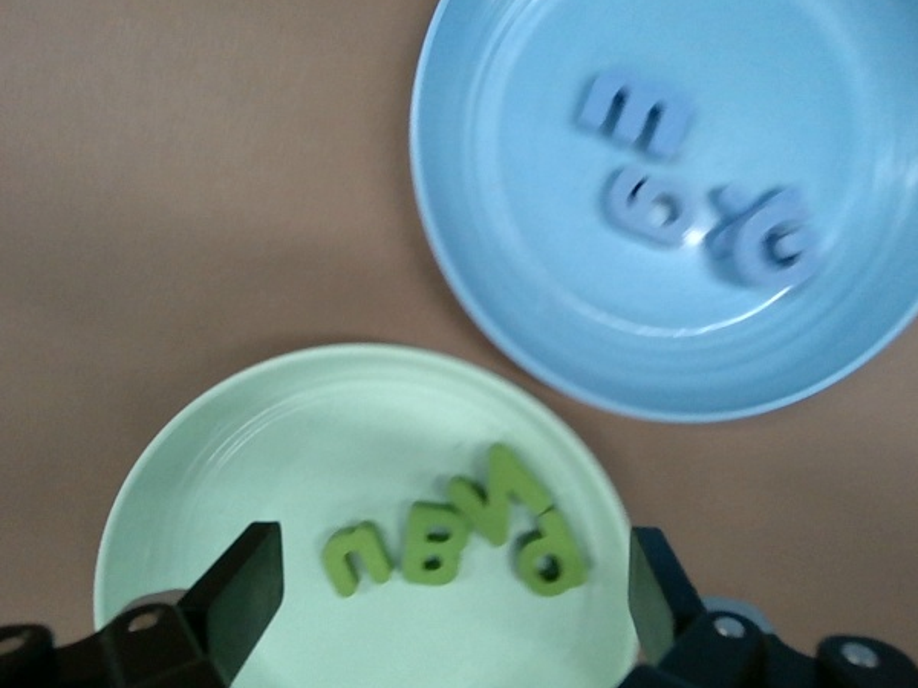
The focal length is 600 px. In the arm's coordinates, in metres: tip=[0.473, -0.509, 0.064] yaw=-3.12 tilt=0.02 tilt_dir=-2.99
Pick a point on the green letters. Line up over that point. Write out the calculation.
Green letters: pixel (458, 535)
Where the gripper would land: (463, 478)
Gap right in the image ≈ -0.002 m
Gap up in the image ≈ -0.022 m
Image right, in the arm's axes = (cos(yaw), sin(yaw)) = (cos(-3.12), sin(-3.12)) = (-1.000, -0.022)
Image up, in the arm's axes = (-sin(yaw), cos(yaw)) = (0.022, -1.000)
Move = gap right × image right + gap up × image up = -0.002 × (-1.000, -0.022) + (-0.022) × (0.022, -1.000) = (0.002, 0.022) m
New position = tip + move = (0.473, -0.509) + (0.002, 0.022) = (0.475, -0.487) m
Distance to move = √(0.002² + 0.022²) = 0.022 m
Lined up before the move (within 0.02 m)? 0.022 ≥ 0.02, so no
